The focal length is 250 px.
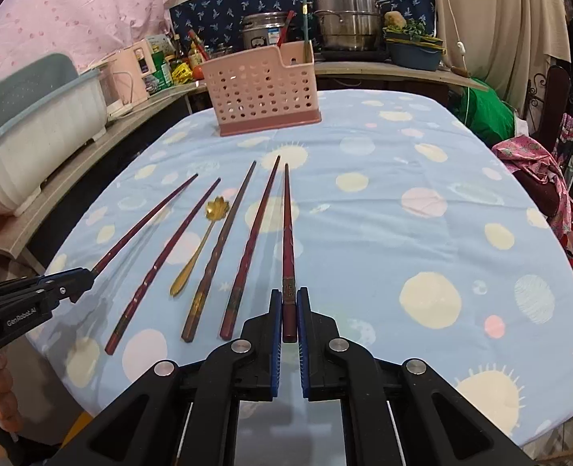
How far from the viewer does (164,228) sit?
25.7 centimetres

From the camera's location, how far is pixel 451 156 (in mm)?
270

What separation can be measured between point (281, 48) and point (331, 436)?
19.69 inches

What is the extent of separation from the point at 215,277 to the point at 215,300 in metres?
0.022

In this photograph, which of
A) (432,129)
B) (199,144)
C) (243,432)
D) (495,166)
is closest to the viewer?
(243,432)

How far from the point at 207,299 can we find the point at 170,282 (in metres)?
0.046

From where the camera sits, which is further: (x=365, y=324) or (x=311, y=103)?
(x=311, y=103)

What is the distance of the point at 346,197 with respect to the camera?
0.789ft

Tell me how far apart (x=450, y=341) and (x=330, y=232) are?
0.433ft

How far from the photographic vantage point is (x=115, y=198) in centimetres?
34.1

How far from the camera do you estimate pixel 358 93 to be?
1.673ft

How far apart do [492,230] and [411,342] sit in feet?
0.467

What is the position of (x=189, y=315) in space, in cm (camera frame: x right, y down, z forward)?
(-7.3, 6.2, 17.1)

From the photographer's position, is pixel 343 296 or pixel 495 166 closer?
pixel 343 296

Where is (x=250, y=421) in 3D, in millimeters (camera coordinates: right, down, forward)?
(-22, 111, 115)

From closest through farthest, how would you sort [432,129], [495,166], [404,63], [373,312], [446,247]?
[373,312] → [446,247] → [495,166] → [432,129] → [404,63]

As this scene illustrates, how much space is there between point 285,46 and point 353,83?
521mm

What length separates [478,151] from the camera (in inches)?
10.87

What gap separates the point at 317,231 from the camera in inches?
8.48

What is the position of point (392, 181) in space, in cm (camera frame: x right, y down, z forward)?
(11.3, -5.5, 24.6)

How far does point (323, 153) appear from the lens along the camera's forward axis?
306 millimetres

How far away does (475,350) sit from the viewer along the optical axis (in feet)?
0.376
